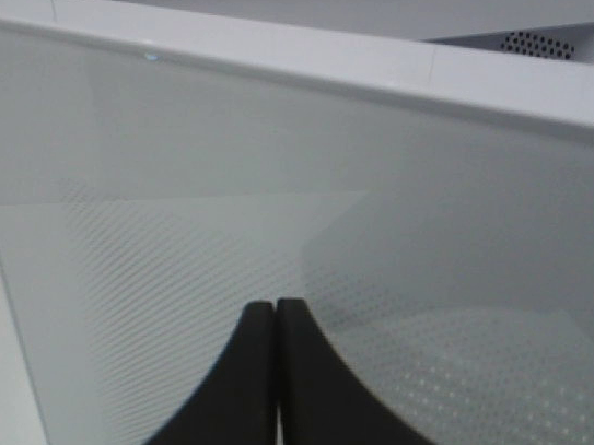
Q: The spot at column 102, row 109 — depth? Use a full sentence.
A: Along the camera's viewing axis, the spot at column 102, row 109 is 5.0 in out.
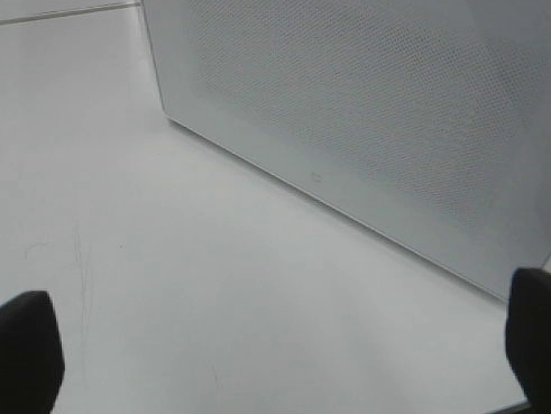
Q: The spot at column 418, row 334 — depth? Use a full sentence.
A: Along the camera's viewing axis, the spot at column 418, row 334 is 15.4 in out.
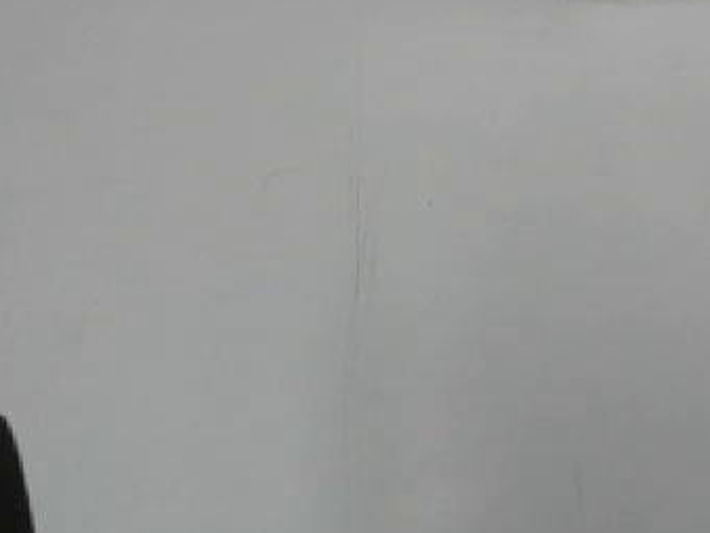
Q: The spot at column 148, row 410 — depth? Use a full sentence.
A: Along the camera's viewing axis, the spot at column 148, row 410 is 15.5 in out.
